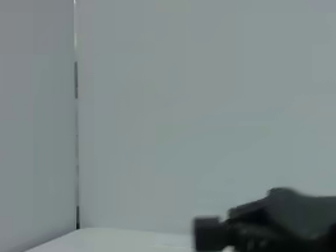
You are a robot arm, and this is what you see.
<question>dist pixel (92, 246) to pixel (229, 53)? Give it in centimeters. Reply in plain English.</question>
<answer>Looks like 26.9 centimetres.</answer>
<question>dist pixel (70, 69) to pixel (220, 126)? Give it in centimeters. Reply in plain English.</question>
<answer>Looks like 19.2 centimetres.</answer>
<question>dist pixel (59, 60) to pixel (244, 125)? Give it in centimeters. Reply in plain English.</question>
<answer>Looks like 22.8 centimetres.</answer>
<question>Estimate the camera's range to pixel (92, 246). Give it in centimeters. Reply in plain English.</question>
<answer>It's about 86.1 centimetres away.</answer>
